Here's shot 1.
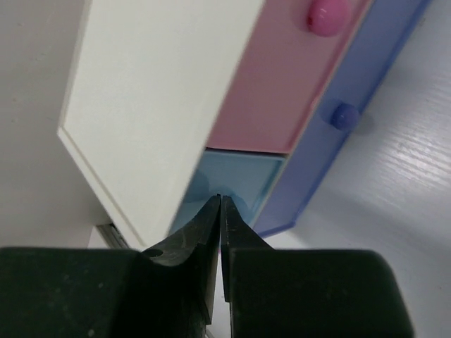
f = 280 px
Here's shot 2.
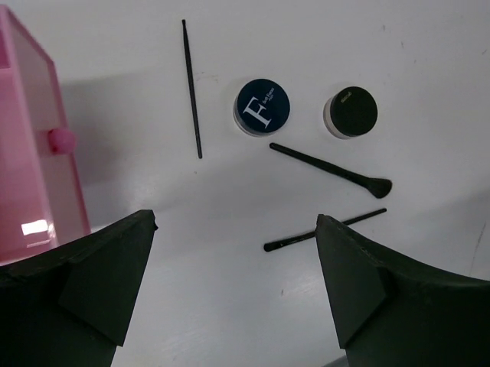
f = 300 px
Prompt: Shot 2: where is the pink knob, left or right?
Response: left

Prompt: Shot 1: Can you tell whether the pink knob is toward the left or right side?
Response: right

